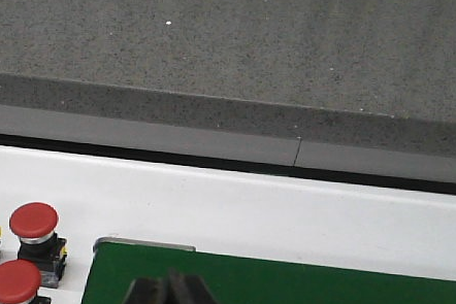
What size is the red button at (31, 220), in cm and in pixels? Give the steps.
Real span ~ 3.7 cm
Endpoints: (10, 220), (58, 220)
Apparent span = 58 - 10 = 48 px
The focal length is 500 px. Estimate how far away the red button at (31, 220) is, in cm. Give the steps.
Distance = focal length * real span / apparent span = 500 * 3.7 / 48 = 38.5 cm
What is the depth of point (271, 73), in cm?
54.1
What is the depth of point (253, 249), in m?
0.487
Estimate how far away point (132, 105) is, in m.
0.526
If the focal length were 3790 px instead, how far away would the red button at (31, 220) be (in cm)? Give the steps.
Distance = focal length * real span / apparent span = 3790 * 3.7 / 48 = 292.1 cm
